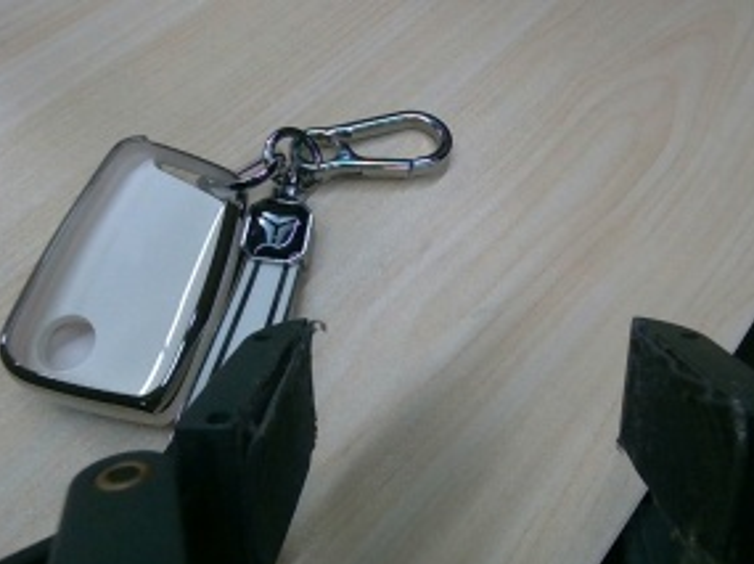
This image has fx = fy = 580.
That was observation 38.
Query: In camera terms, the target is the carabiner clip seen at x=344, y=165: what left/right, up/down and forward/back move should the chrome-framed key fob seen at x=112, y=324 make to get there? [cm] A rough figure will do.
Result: Right: 5 cm, up: 4 cm, forward: 3 cm.
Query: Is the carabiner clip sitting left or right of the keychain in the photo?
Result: Right.
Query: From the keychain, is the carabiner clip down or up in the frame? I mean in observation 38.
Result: Up.
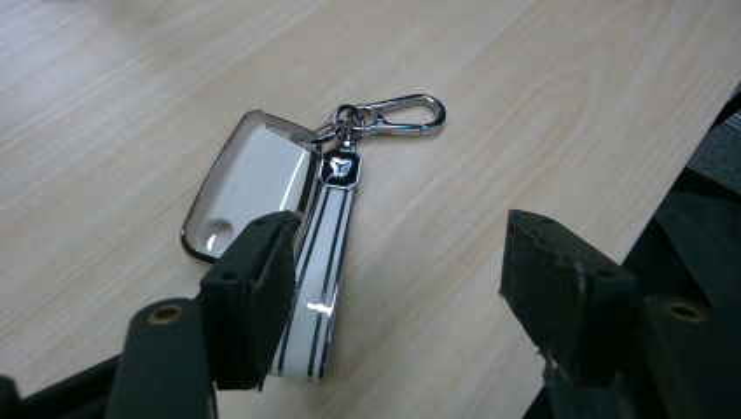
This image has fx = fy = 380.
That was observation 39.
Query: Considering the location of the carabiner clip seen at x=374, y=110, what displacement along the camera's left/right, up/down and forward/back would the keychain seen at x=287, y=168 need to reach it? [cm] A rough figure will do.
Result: Right: 3 cm, up: 3 cm, forward: 2 cm.
